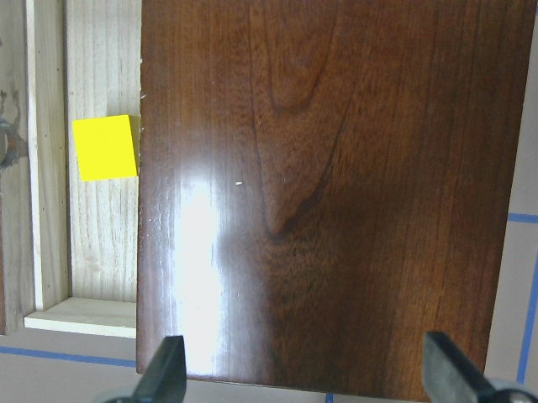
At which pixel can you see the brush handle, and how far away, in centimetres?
The camera can't see the brush handle from here.
